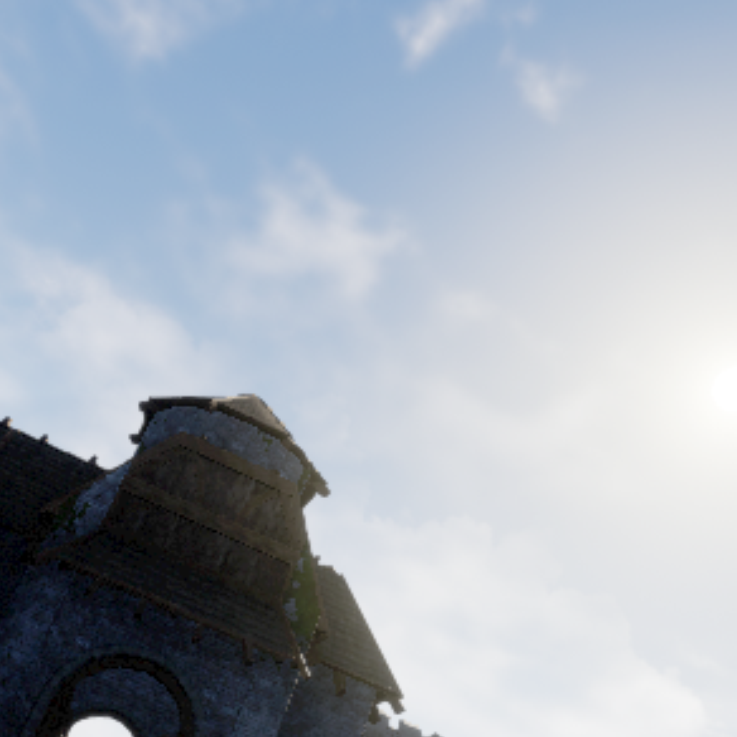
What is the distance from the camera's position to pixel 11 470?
2073cm

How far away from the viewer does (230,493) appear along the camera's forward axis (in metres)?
18.9

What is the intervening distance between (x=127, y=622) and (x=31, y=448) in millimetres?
7597

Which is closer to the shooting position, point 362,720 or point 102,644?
point 102,644

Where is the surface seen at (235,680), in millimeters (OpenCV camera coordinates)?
(-2949, 6928, 16652)

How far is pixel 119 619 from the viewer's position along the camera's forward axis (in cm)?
1644

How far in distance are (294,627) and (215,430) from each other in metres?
7.34

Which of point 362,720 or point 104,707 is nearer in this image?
point 362,720

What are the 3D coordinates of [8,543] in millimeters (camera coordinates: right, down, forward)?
(-9129, 4480, 19200)

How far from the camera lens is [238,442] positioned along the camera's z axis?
23.0 meters

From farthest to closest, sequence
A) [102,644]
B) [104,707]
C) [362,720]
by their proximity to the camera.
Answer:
[104,707], [362,720], [102,644]

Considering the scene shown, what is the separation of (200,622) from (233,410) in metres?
8.09

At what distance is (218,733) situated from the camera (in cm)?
1596

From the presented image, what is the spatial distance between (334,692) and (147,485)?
753 cm

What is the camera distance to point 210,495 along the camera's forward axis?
18.6 m

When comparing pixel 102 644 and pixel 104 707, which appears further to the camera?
pixel 104 707

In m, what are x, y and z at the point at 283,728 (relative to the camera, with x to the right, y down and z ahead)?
(-2.19, 9.31, 19.29)

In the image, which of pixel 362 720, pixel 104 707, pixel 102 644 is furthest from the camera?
pixel 104 707

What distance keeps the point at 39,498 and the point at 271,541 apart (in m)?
6.65

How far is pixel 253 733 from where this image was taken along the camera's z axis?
16.2 meters

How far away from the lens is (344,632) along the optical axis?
21.4 metres

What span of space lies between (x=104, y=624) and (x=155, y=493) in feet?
10.7

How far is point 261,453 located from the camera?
23.3m
